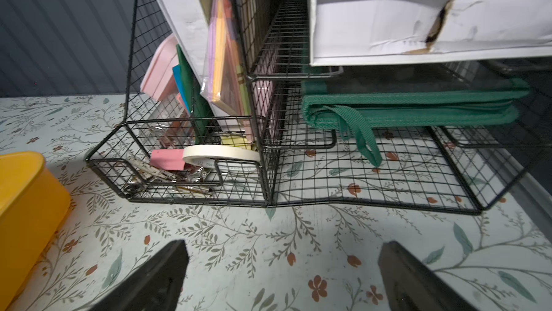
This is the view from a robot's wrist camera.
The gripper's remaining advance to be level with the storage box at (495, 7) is 2.9 inches.
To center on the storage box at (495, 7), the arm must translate right.
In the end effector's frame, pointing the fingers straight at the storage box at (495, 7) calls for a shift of 4.7 inches right and 3.7 inches up.
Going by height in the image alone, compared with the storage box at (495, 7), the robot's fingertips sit lower.
